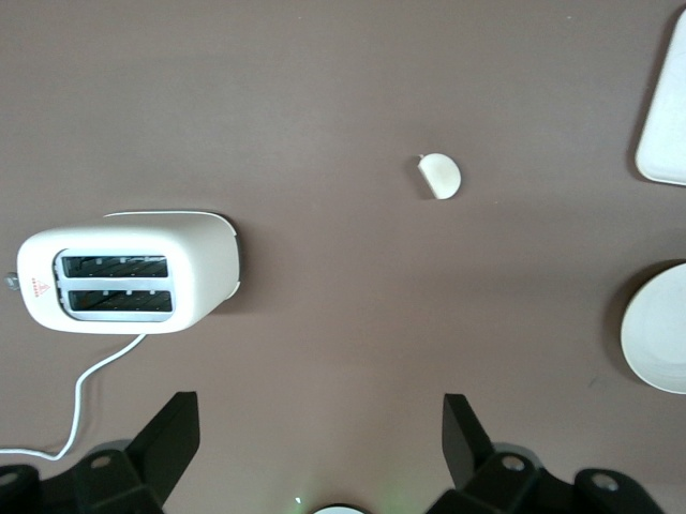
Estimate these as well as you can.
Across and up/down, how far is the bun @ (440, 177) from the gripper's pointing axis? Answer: 13.2 cm to the right; 13.9 cm up
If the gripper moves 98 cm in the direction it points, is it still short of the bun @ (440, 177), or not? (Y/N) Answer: N
